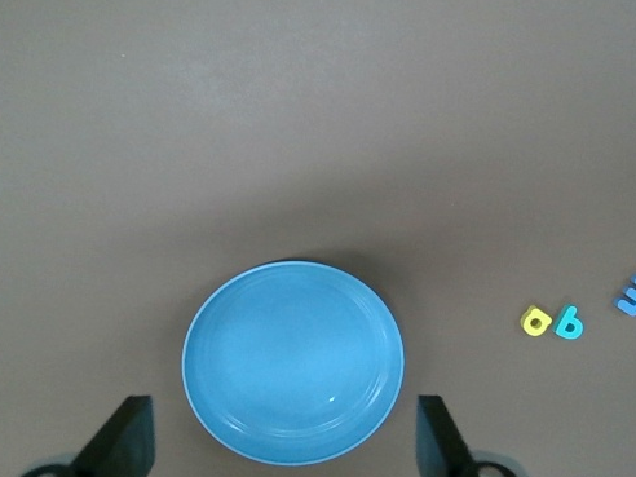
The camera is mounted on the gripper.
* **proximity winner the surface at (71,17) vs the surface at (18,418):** the surface at (71,17)
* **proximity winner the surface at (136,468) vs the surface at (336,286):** the surface at (136,468)
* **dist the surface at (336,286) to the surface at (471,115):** 19.1 cm
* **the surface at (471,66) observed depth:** 42.6 cm
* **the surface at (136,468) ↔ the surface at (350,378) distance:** 34.9 cm
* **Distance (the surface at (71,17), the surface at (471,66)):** 33.4 cm
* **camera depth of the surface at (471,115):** 43.6 cm
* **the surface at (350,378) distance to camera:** 47.4 cm
